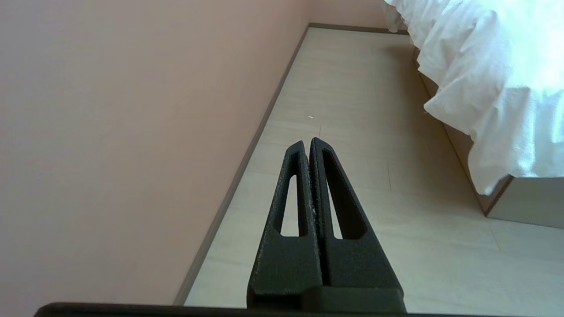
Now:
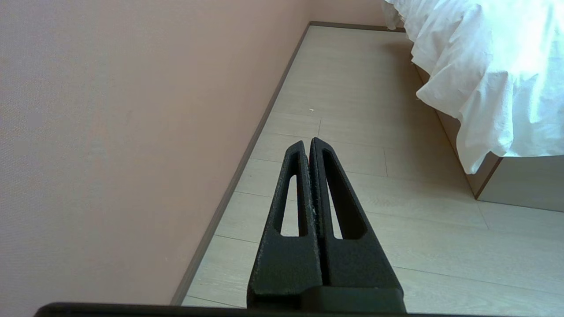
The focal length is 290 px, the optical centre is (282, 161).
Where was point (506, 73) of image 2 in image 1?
[527, 89]
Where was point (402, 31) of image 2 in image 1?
[405, 34]
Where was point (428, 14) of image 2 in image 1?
[435, 20]
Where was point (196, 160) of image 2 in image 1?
[185, 181]
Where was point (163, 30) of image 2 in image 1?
[141, 43]
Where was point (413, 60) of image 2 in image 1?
[420, 69]
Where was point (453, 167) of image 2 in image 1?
[460, 182]
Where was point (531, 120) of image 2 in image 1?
[554, 140]
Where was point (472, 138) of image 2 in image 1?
[487, 158]
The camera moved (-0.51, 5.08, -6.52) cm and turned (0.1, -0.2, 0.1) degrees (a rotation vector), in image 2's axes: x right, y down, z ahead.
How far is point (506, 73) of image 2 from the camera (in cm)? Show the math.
In image 1: (527, 89)
Lens distortion: small
Corrected for the turn = (527, 89) rotated by (-0.1, 0.2, -0.1) degrees = (529, 89)
Parallax in x = 529 - 506 = 23 px
Pixels from centre = 529 - 282 = 247 px
Depth = (focal length * move right - pixels from centre * move ahead) / parallax = (290 * (-0.51) - 247 * (-6.52)) / 23 = (-147.9 - (-1610.44)) / 23 = 1462.54 / 23 = 63.6 cm
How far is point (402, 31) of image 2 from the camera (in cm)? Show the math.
In image 1: (405, 34)
Lens distortion: small
Corrected for the turn = (405, 34) rotated by (-0.1, 0.2, -0.1) degrees = (406, 34)
Parallax in x = 406 - 402 = 4 px, too small to triangulate
Depth ~ 264.5 cm
